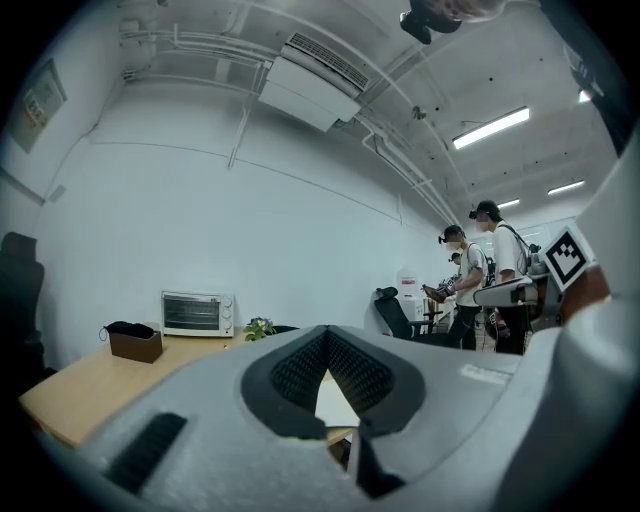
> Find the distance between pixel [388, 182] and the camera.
2.41 metres.
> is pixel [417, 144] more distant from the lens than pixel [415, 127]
Yes.
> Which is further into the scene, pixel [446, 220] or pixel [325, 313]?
Pixel [446, 220].
